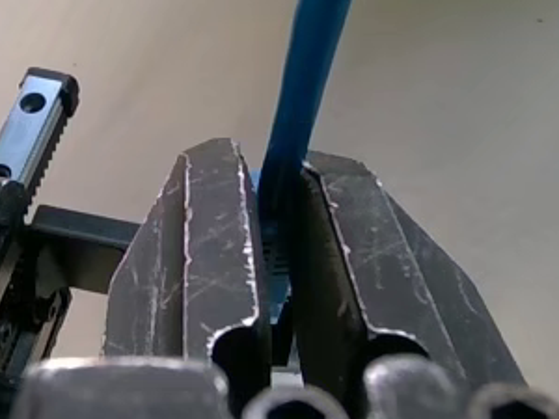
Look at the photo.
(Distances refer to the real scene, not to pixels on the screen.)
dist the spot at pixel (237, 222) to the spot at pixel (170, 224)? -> 0.7 centimeters.
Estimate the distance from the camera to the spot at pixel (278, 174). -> 8.8 centimeters.
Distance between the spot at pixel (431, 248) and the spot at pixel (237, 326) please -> 2.4 centimeters.
